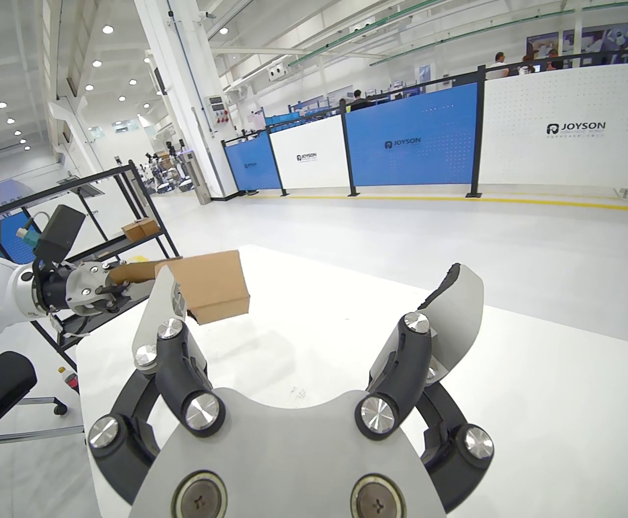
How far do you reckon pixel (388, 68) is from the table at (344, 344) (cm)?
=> 540cm
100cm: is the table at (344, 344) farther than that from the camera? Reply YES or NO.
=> NO
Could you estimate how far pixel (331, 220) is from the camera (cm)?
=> 263cm
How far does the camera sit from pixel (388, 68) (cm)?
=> 409cm
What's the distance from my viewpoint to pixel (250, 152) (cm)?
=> 402cm
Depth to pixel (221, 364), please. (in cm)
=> 44cm
